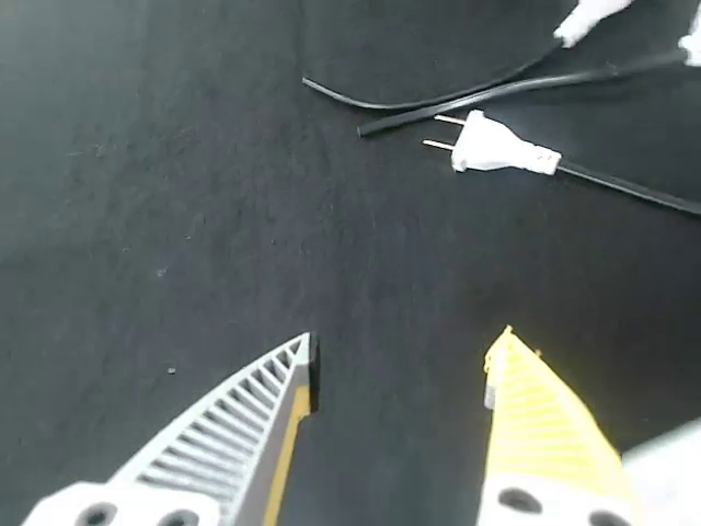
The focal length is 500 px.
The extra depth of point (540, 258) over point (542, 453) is ten centimetres.
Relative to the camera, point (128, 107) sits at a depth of twenty-eight centimetres.
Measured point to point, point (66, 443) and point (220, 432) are nineteen centimetres apart.
